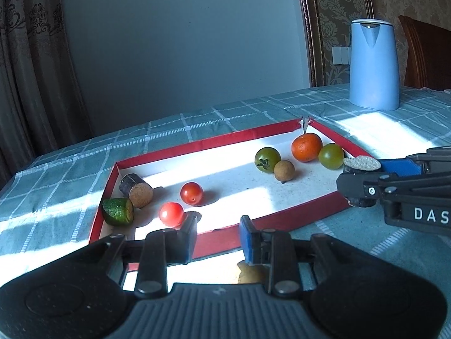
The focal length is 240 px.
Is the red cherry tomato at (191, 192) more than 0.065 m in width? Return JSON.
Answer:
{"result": false}
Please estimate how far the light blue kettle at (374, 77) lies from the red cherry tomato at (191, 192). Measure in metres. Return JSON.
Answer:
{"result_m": 0.525}
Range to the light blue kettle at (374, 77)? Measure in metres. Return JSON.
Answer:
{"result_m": 0.461}
